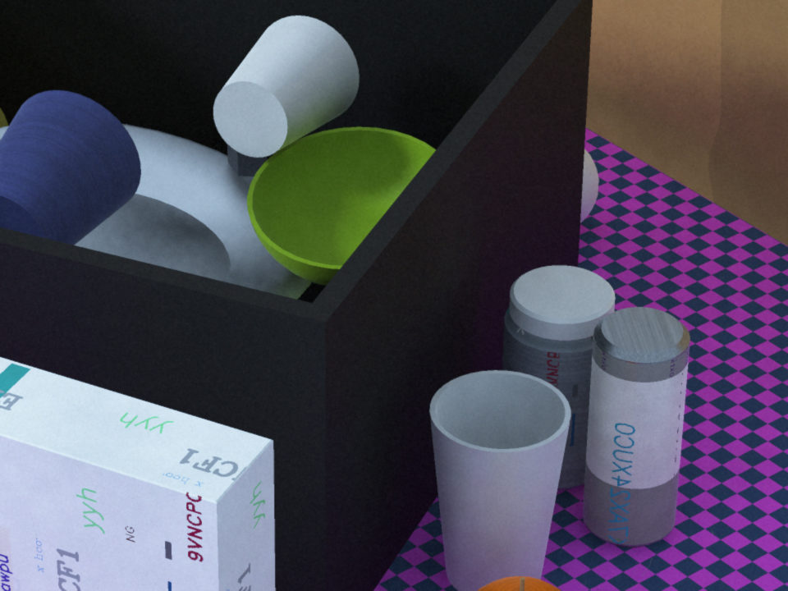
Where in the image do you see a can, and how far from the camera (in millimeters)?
[635,426], 1625 millimeters

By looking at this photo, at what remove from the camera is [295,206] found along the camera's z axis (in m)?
1.770

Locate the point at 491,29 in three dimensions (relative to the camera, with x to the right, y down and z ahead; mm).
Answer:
(60, -163, 1807)

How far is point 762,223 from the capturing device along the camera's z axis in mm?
2018

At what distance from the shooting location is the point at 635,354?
1603 millimetres

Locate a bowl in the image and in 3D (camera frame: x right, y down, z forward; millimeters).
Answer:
[330,194], at (-38, -61, 1780)

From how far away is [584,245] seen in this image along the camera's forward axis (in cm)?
194.4

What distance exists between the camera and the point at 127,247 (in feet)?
5.766

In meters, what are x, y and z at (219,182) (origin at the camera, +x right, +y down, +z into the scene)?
(-0.108, -0.070, 1.824)

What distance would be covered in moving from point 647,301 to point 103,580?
22.39 inches

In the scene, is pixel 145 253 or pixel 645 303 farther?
pixel 645 303

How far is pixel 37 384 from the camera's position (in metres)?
1.443

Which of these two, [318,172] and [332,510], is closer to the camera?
[332,510]

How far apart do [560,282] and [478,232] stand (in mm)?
55

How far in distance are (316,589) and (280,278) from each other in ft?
0.803

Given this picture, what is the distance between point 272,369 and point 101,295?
98 mm

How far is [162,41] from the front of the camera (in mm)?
1911

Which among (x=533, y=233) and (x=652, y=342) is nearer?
(x=652, y=342)

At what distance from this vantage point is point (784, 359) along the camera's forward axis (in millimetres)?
1836
